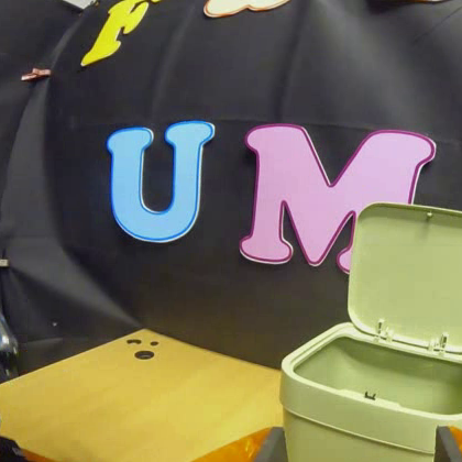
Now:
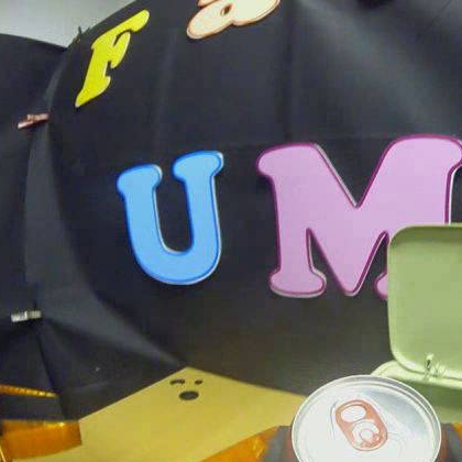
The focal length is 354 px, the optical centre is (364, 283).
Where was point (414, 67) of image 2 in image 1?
[404, 71]
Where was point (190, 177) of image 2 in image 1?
[180, 143]
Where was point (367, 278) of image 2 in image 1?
[331, 251]
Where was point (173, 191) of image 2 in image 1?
[161, 155]
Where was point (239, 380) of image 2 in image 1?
[194, 344]
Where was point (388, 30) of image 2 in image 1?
[388, 34]
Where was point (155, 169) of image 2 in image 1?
[147, 133]
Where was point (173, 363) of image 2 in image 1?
[130, 323]
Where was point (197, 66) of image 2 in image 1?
[206, 42]
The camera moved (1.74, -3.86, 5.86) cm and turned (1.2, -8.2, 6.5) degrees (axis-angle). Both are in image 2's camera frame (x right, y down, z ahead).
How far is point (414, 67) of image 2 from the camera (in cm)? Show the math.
Match in image 1: (404, 71)
Lens distortion: too large to triangulate
Depth ≈ 45.6 cm
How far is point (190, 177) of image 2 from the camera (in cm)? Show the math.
Match in image 1: (180, 143)
Lens distortion: too large to triangulate
Depth ≈ 60.6 cm
